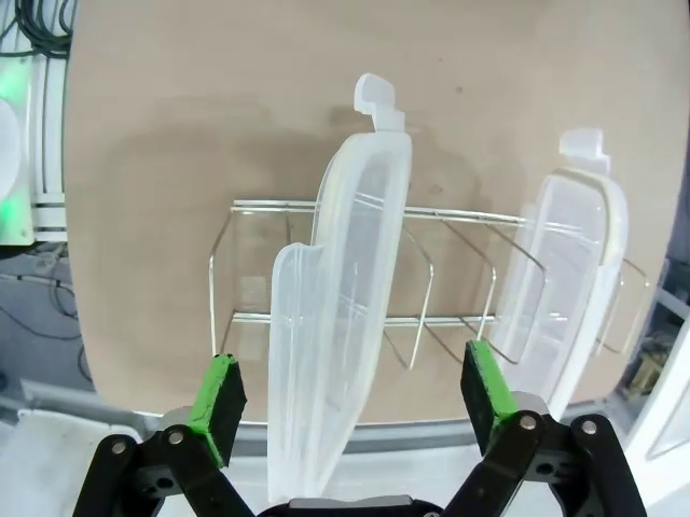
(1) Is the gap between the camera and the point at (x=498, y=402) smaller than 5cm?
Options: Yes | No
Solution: No
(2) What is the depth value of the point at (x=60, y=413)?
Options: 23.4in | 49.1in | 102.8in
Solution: 49.1in
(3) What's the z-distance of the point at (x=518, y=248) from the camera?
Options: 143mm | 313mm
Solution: 313mm
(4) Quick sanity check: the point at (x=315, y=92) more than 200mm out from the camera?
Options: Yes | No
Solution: Yes
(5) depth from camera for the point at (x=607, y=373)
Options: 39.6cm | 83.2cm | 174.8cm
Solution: 39.6cm
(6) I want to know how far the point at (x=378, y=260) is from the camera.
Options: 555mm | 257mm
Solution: 257mm
